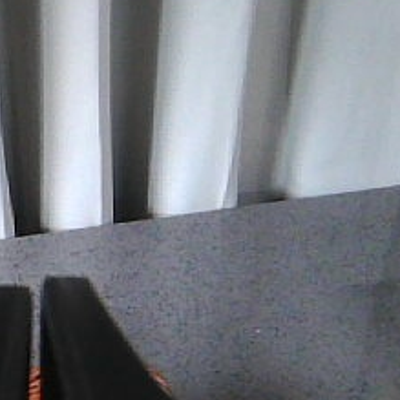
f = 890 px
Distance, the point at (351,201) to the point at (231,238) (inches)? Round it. 5 in.
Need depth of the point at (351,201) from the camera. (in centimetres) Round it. 91 cm.
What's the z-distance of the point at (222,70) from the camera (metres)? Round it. 0.77 m.
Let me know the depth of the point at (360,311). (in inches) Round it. 31 in.
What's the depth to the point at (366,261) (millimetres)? 842 mm.
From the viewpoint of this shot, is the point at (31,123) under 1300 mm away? Yes.
